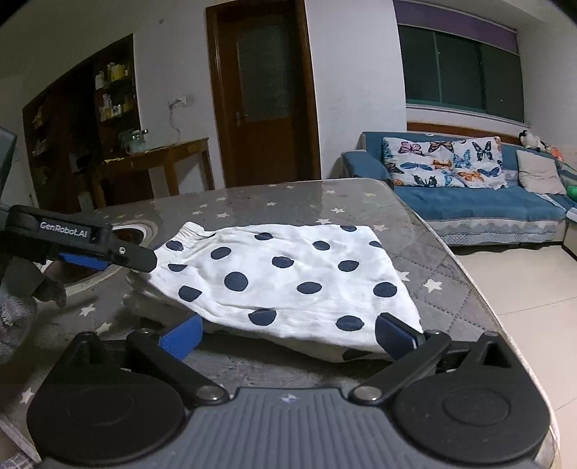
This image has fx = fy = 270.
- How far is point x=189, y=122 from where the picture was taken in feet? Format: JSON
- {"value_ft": 6.9}
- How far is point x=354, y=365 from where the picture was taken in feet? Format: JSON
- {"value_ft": 0.6}
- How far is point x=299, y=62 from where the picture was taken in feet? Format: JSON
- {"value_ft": 6.6}
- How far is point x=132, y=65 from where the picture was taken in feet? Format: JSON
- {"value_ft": 6.0}
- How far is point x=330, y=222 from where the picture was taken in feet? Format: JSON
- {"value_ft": 1.3}
